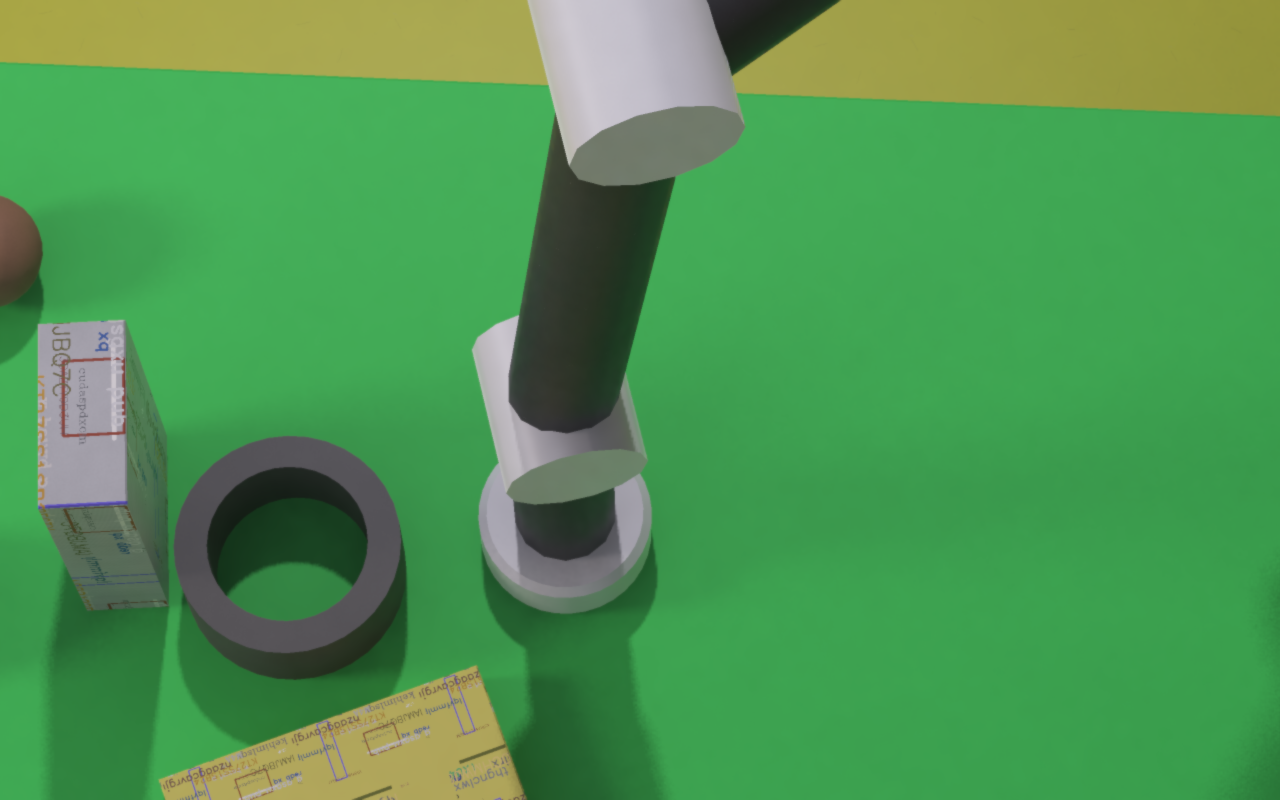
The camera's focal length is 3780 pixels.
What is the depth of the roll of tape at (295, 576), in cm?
179.6
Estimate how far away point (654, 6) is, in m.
1.302
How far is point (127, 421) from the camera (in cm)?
168.4
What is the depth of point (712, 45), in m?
1.311
